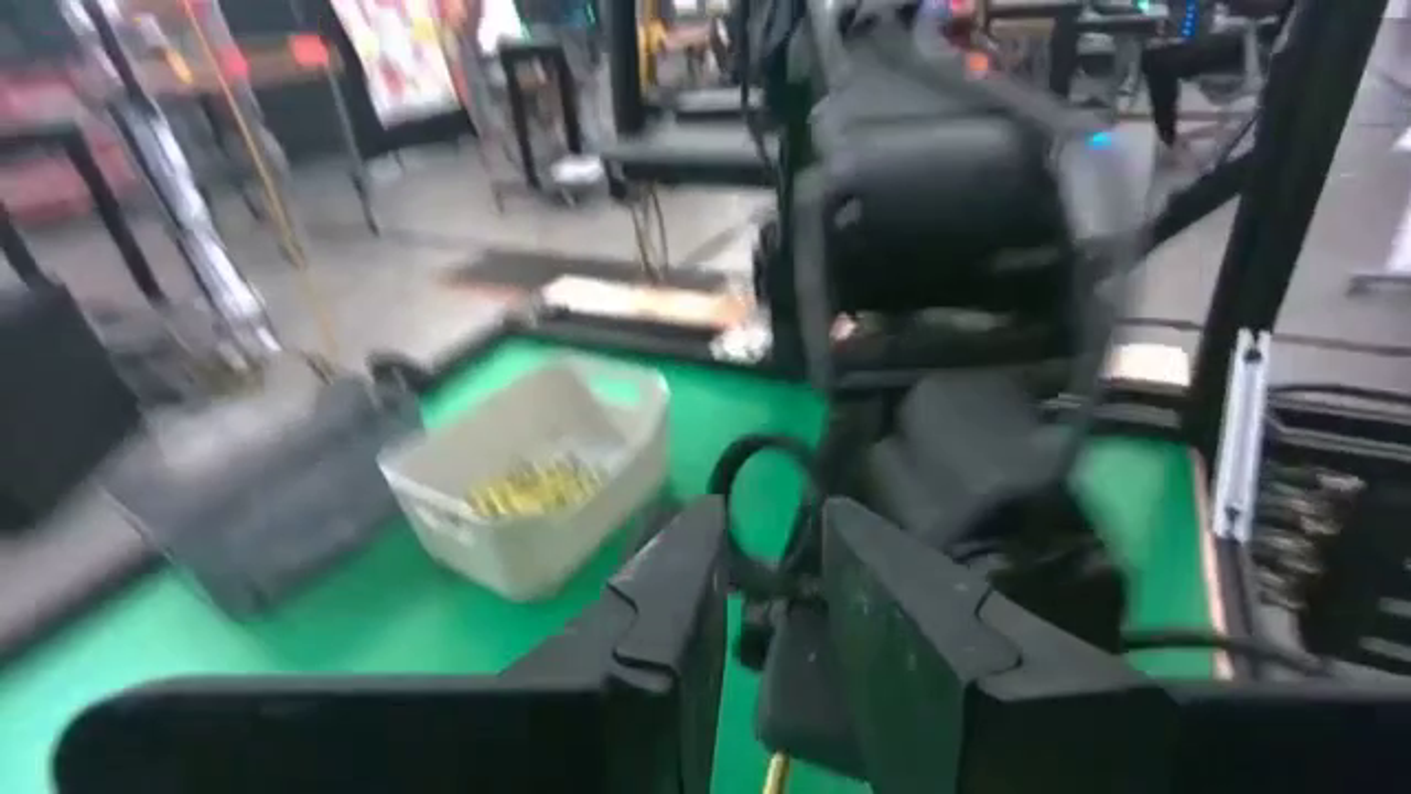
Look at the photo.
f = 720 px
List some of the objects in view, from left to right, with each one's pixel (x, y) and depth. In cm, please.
1. yellow object: [563, 481], 59.7 cm
2. white plastic basket: [616, 411], 61.8 cm

